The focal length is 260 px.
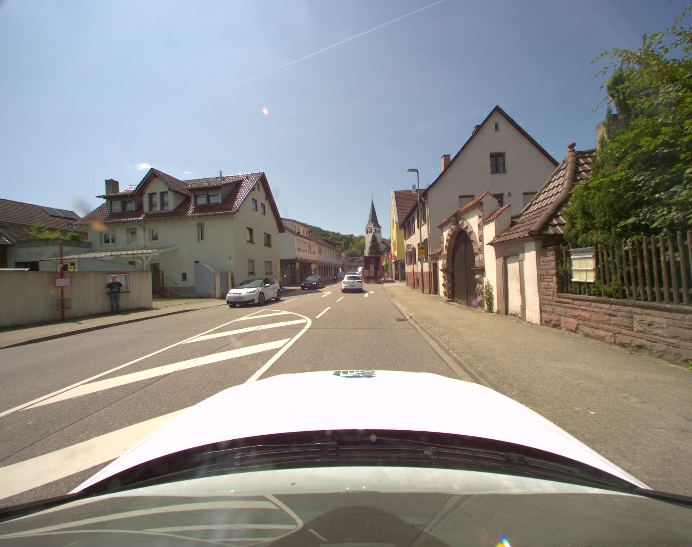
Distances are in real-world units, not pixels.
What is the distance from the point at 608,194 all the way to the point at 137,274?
17.9m

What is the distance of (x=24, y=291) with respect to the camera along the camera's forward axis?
9268 millimetres

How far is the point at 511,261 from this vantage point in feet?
25.3

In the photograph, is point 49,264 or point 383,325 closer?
point 383,325

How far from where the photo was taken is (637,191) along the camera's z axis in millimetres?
4340

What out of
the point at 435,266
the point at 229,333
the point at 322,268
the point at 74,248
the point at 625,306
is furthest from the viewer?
the point at 322,268

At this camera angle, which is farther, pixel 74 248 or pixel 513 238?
pixel 74 248

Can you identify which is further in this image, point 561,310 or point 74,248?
point 74,248

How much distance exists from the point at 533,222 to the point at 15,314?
1688 centimetres

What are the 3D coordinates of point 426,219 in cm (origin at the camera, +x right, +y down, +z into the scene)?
(494, -339, 1693)

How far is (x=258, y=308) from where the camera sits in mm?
12361

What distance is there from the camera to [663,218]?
3.78 meters

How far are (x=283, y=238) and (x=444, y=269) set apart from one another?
86.1ft

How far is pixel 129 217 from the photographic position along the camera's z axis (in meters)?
22.5

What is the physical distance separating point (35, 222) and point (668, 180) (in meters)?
41.8

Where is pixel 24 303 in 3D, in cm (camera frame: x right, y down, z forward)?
(-1166, 111, 926)

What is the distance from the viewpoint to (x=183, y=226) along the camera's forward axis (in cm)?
2207

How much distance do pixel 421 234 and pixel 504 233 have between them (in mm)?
11140

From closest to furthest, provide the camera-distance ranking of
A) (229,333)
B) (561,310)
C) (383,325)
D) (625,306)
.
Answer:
(625,306), (561,310), (229,333), (383,325)

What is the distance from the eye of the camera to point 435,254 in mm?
15404

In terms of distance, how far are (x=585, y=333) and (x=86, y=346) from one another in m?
11.0

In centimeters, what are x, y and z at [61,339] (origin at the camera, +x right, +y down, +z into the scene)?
(-796, 184, 710)

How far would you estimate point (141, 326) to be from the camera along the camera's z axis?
864cm
